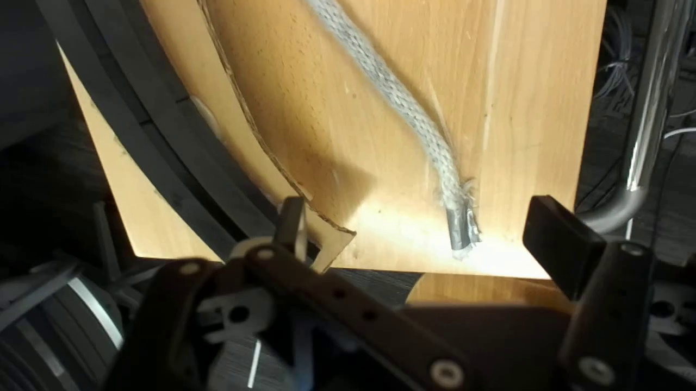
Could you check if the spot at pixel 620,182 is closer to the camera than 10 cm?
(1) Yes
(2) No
2

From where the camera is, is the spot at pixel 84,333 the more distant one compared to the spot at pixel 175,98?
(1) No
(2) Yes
2

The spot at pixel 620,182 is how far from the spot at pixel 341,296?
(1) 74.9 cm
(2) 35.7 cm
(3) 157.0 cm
2

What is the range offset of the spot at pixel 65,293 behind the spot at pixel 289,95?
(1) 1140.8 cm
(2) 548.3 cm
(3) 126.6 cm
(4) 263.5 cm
3

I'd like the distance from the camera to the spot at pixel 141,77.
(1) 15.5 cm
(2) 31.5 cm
2

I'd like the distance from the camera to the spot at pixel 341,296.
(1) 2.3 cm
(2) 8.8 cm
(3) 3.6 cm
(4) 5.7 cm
2

